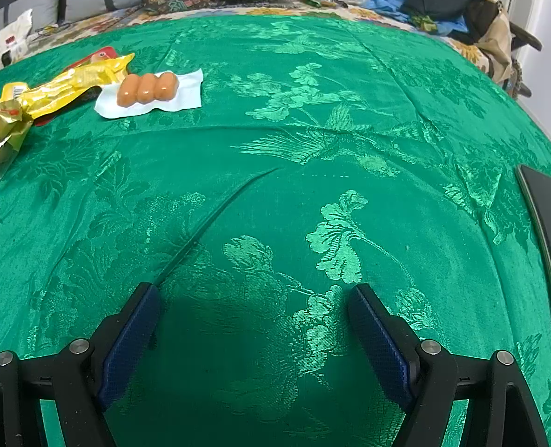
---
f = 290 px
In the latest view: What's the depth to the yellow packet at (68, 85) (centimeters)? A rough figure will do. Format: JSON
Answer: {"answer_cm": 20}
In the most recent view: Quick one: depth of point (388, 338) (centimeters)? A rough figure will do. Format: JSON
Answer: {"answer_cm": 8}
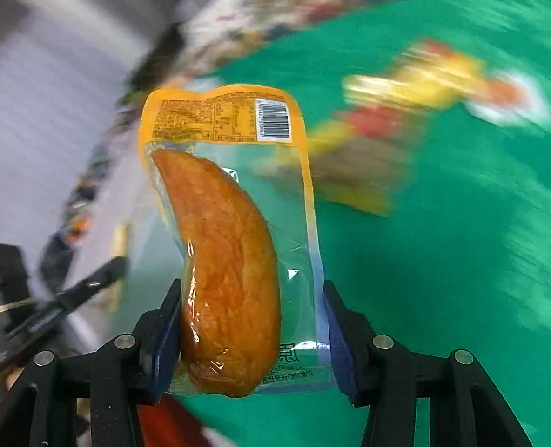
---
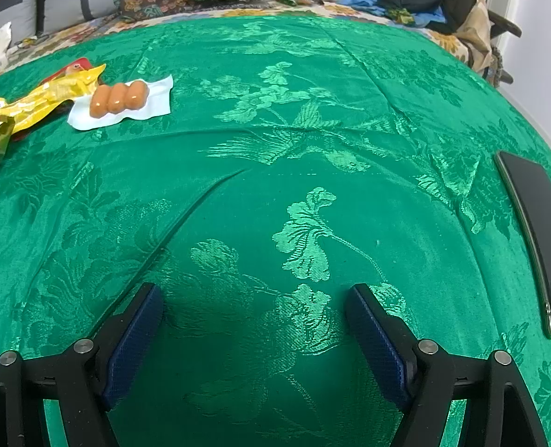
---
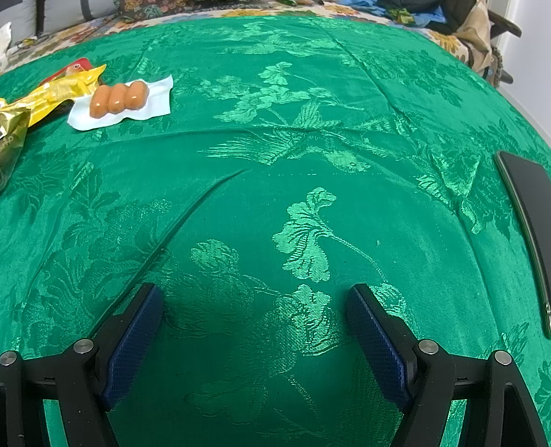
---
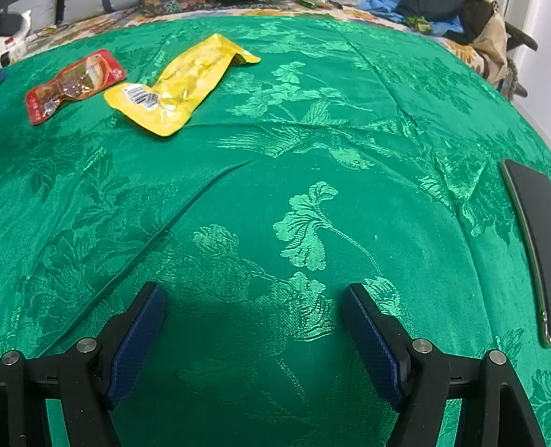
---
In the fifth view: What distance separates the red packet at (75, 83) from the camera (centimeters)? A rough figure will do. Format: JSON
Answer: {"answer_cm": 22}
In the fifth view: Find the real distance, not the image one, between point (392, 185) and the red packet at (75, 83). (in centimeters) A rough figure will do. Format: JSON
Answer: {"answer_cm": 30}
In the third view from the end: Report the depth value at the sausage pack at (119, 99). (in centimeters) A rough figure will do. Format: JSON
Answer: {"answer_cm": 19}
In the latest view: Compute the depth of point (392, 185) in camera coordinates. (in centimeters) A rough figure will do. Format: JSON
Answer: {"answer_cm": 16}
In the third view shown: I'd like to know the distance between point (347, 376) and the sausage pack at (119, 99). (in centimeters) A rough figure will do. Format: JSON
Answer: {"answer_cm": 24}
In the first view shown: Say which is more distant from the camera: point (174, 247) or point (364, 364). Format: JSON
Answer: {"answer": "point (174, 247)"}
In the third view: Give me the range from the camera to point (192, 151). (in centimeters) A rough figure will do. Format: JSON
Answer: {"answer_cm": 17}
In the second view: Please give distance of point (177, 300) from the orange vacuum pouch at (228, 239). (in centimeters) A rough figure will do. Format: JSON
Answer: {"answer_cm": 3}
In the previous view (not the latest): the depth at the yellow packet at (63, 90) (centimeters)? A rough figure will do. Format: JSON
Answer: {"answer_cm": 20}
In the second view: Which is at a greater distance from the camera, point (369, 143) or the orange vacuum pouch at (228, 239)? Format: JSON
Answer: {"answer": "point (369, 143)"}
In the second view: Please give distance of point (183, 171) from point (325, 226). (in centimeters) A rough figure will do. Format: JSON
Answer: {"answer_cm": 20}
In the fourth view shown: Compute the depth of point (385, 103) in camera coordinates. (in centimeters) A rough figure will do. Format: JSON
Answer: {"answer_cm": 22}
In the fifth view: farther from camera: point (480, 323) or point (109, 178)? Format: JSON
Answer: {"answer": "point (109, 178)"}
